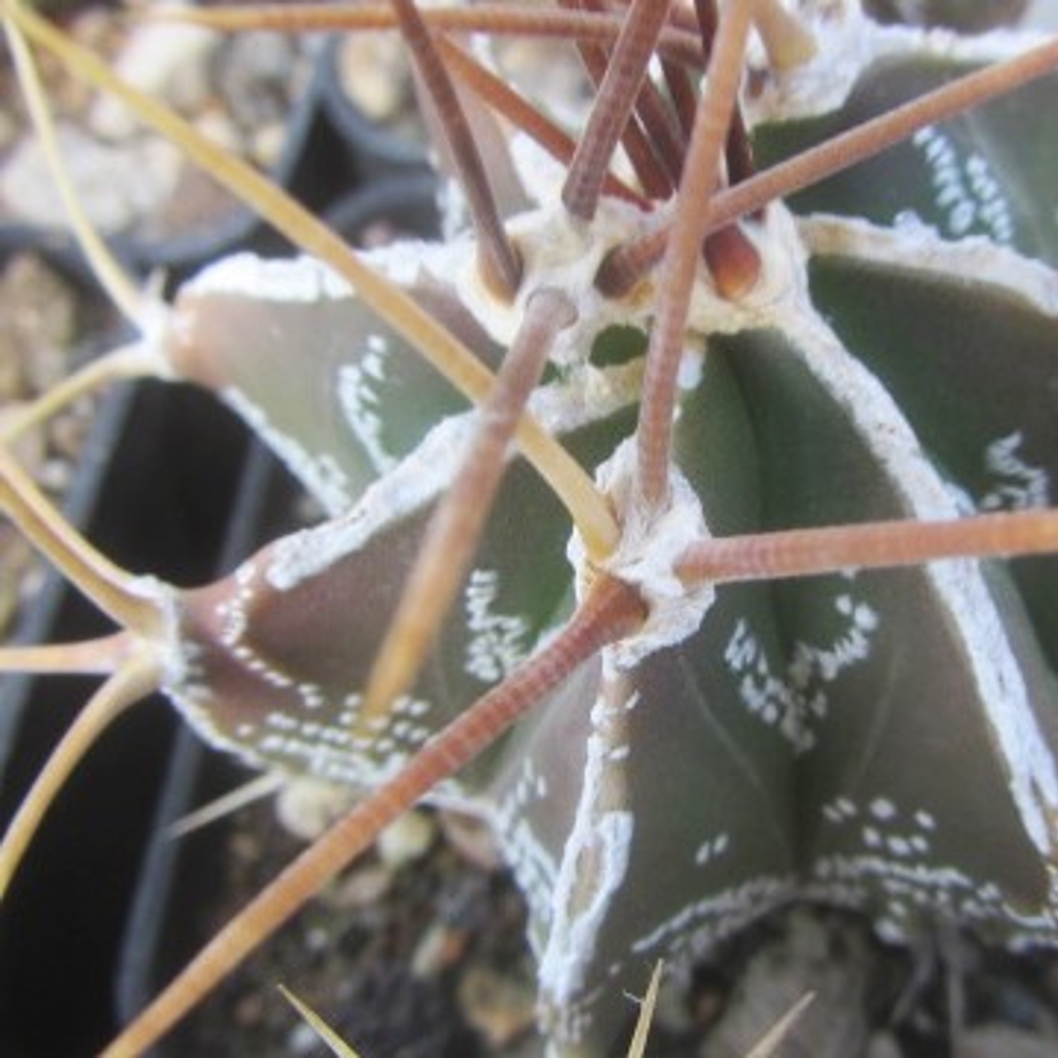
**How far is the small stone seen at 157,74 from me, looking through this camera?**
17.7cm

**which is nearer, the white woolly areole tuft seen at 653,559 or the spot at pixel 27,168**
the white woolly areole tuft seen at 653,559

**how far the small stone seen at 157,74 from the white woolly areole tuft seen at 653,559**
10.1cm

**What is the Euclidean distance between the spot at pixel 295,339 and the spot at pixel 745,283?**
2.6cm

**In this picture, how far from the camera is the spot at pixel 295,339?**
11.5cm

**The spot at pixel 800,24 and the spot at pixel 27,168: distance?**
8.9cm

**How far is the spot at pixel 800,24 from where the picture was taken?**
10.8cm

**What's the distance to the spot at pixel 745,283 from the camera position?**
10.2cm

